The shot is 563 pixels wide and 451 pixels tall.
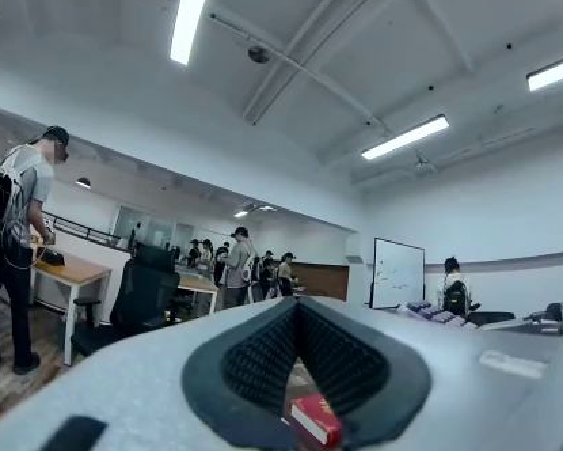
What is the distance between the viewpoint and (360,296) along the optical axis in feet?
12.511

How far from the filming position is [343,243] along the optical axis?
4709mm

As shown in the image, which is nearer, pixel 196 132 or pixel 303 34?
pixel 303 34

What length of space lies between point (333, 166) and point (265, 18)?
260.0 centimetres

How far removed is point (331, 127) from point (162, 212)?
14.377 ft

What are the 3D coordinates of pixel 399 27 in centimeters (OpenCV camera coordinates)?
(116.4, -191.6, 127.9)

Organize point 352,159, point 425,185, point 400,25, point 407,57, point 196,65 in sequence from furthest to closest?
point 352,159, point 425,185, point 196,65, point 407,57, point 400,25

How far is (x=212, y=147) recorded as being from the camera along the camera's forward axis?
2795 millimetres

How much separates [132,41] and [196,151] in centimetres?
199.2

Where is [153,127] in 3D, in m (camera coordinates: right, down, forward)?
(-1.797, -1.324, 2.390)

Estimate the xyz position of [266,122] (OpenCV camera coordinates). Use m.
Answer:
(-0.256, -1.679, 3.091)

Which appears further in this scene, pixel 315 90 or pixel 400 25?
pixel 315 90

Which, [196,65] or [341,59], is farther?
[196,65]

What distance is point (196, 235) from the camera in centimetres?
508.3

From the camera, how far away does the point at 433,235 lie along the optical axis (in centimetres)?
283.8

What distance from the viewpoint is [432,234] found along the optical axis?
112.87 inches

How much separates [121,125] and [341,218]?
3.955 m

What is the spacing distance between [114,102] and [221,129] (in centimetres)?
164.1

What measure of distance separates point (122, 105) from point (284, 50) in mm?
2322

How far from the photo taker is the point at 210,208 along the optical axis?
17.310ft

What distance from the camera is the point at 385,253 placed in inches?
98.26

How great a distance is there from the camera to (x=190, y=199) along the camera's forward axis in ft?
16.626

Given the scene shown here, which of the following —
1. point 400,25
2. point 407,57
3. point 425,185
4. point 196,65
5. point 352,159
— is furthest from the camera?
point 352,159
